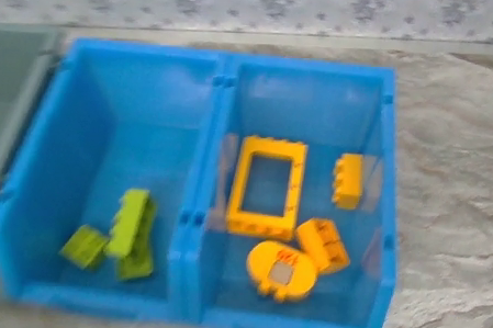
Which sits closer to the camera, the blue bin at <123, 121> or the lime green lego at <83, 248>, in this frame? Format: JSON
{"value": "lime green lego"}
How long is the blue bin at <123, 121> at its longest point? I need it in cm. Format: JSON
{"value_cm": 24.5}
In this image, is the blue bin at <123, 121> narrower than 20 cm? Format: JSON
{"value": true}
Estimate, in the real 3D scene, the distance from the blue bin at <123, 121> to the lime green lego at <83, 248>. I need it in cm. Format: JSON
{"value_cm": 16.1}
how wide would u say the lime green lego at <83, 248> is
I need it in cm. Format: JSON
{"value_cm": 3.7}
